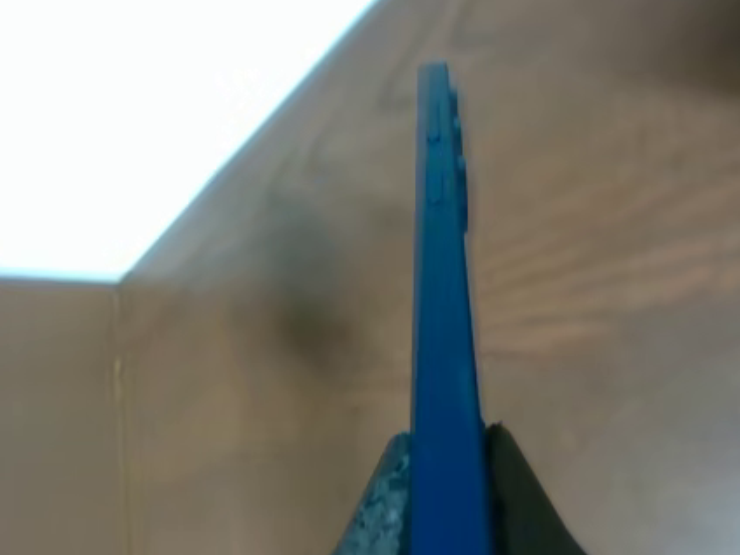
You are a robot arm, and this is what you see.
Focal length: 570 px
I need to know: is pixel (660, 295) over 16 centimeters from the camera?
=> yes
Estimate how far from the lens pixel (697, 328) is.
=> The depth of pixel (697, 328) is 28.5 centimeters.
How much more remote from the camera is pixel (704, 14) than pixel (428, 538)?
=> Compared with pixel (428, 538), pixel (704, 14) is farther from the lens by 23.1 centimeters.
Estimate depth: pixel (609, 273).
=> The z-distance from the camera to pixel (609, 273) is 32.7 centimeters.
